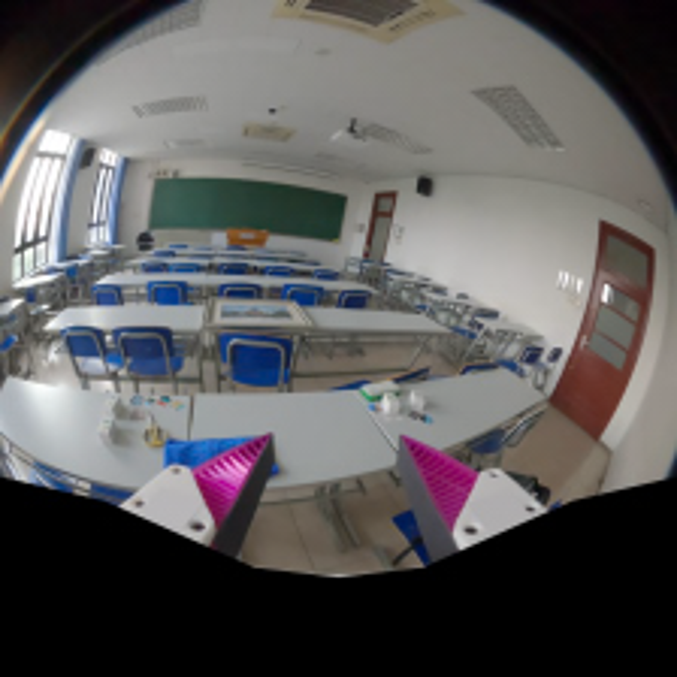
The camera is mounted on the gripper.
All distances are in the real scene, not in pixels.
The distance from the point at (188, 176) to the point at (427, 234) is 6.23 m.
The distance between the lens and the point at (427, 234) is 5.37 m.
The point at (448, 361) appears at a camera distance of 3.64 m.
Seen from the camera, the point at (415, 243) lies at a depth of 5.74 m.
The distance between the camera and the point at (164, 330) comes out to 1.13 m.
